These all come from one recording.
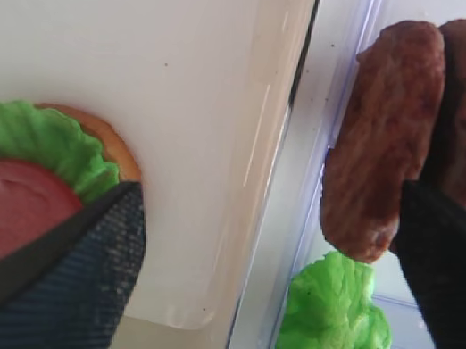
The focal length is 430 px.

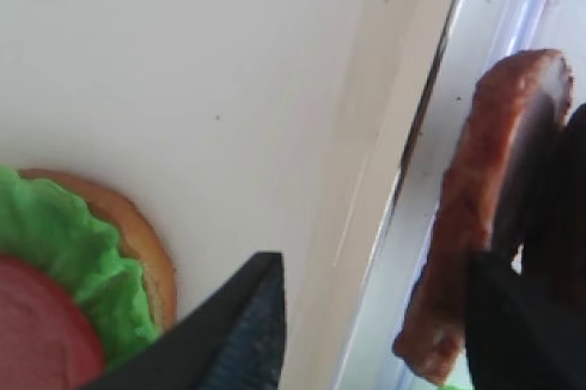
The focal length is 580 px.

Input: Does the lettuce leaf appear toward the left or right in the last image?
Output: left
